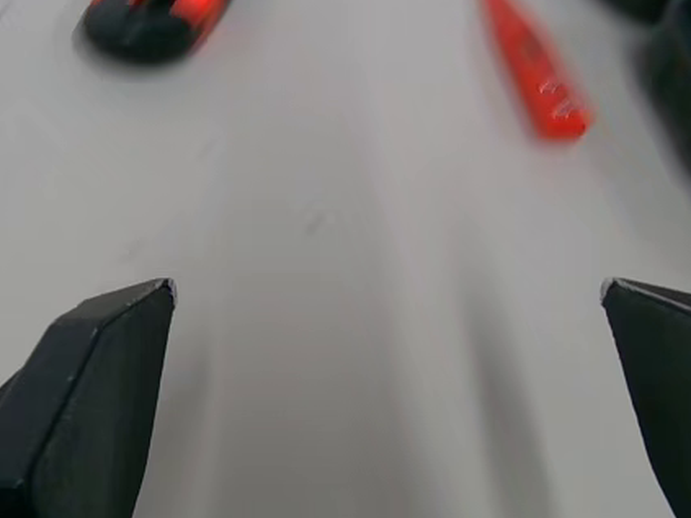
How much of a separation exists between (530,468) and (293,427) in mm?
58

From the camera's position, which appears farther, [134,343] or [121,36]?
[121,36]

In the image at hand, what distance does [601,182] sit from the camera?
0.211 metres

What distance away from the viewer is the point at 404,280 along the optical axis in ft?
0.587

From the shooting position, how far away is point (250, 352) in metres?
0.158

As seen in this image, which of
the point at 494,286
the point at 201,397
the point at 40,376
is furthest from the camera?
the point at 494,286

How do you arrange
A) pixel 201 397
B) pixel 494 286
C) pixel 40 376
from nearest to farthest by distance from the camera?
1. pixel 40 376
2. pixel 201 397
3. pixel 494 286

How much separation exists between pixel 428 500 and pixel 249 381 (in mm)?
50

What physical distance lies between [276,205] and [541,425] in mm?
93

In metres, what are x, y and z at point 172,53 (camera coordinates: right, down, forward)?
(-0.057, -0.067, 0.210)

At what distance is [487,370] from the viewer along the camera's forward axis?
0.167 metres

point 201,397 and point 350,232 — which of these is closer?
point 201,397

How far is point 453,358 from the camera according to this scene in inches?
6.59

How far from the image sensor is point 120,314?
7.8 cm

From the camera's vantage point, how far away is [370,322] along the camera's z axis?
169 millimetres

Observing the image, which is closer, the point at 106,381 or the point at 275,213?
the point at 106,381

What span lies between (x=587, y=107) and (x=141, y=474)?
203 mm

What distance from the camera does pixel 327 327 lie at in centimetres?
16.6

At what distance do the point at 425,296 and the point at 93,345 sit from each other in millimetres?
117

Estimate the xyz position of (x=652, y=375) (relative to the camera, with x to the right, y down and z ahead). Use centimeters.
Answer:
(4.2, 1.6, 8.8)

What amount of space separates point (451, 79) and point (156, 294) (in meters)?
0.165

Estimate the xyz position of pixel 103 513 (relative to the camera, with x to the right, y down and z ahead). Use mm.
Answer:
(-27, 29, 71)

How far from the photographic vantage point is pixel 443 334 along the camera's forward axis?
17.1cm
